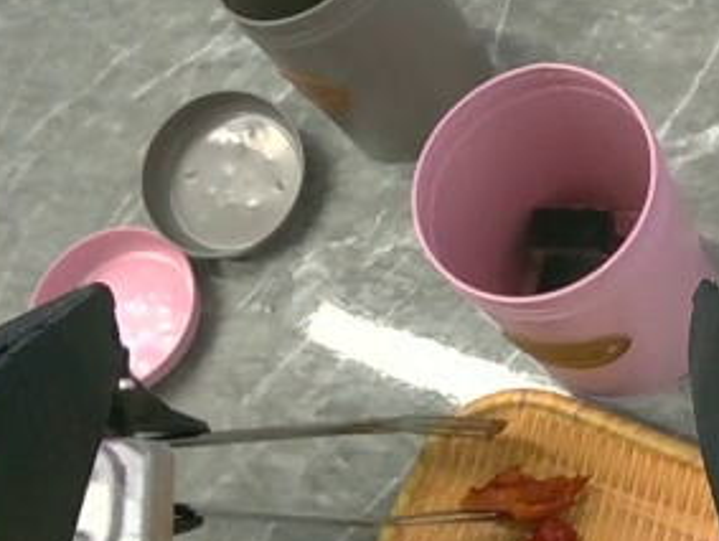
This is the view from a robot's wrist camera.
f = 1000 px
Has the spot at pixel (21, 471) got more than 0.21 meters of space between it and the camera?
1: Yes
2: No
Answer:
2
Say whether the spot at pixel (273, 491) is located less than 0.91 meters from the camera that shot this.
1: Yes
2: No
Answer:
1
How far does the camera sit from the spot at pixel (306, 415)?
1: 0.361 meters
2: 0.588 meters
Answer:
2
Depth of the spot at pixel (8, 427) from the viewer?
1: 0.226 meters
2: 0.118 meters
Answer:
2
